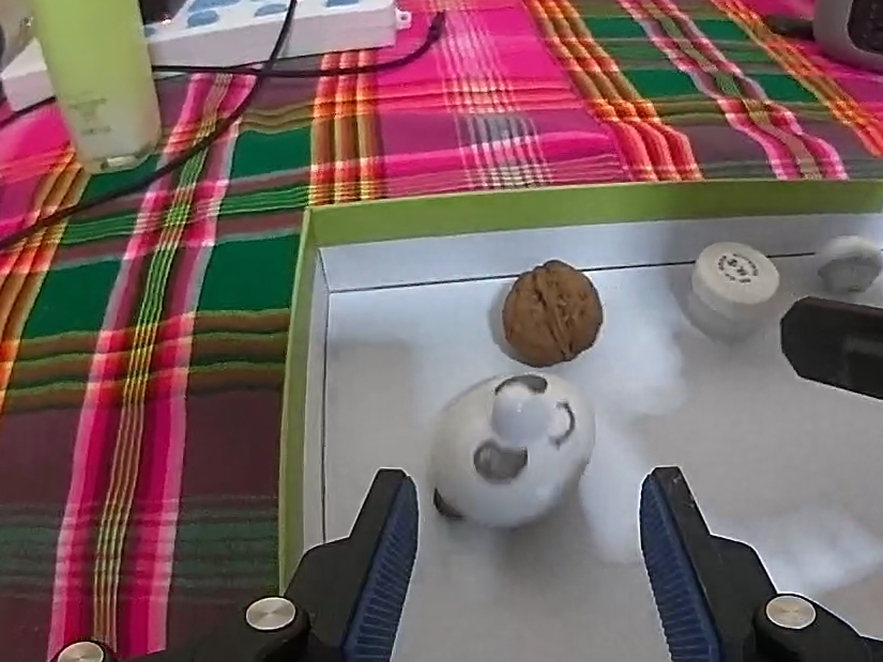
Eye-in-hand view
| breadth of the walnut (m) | 0.03 |
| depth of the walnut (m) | 0.18 |
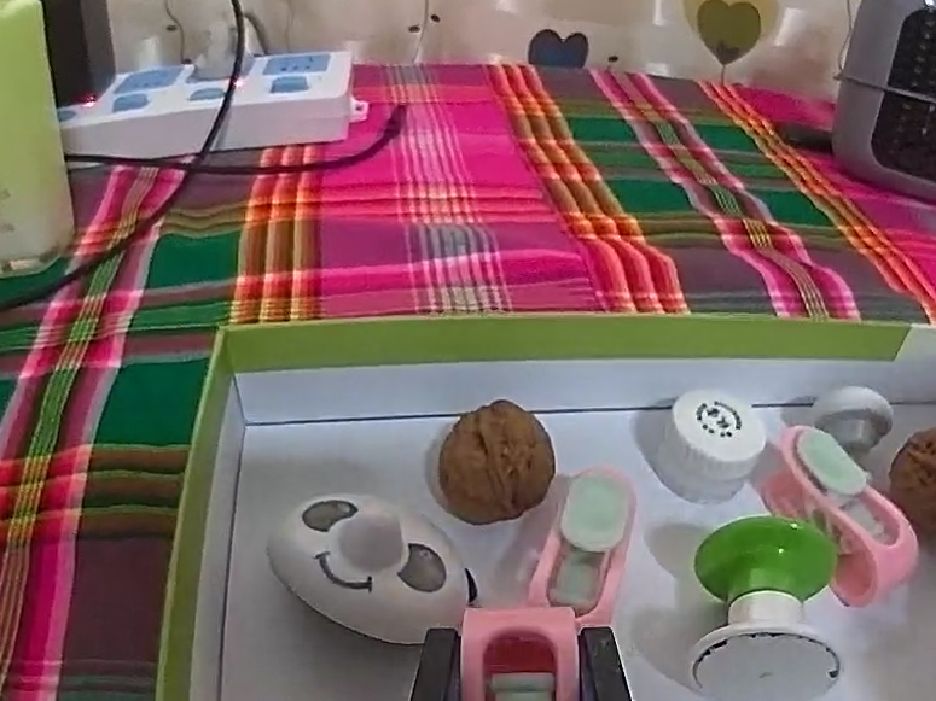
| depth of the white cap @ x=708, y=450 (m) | 0.18 |
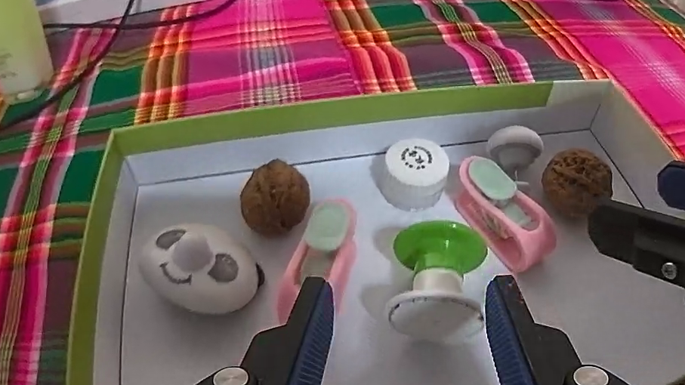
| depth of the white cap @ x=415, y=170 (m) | 0.19 |
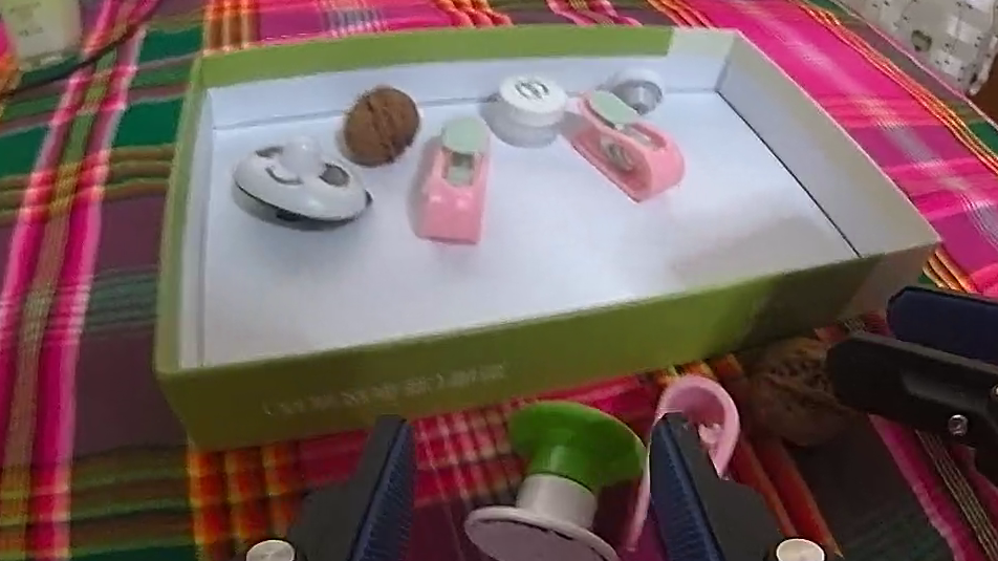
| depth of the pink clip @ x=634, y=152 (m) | 0.23 |
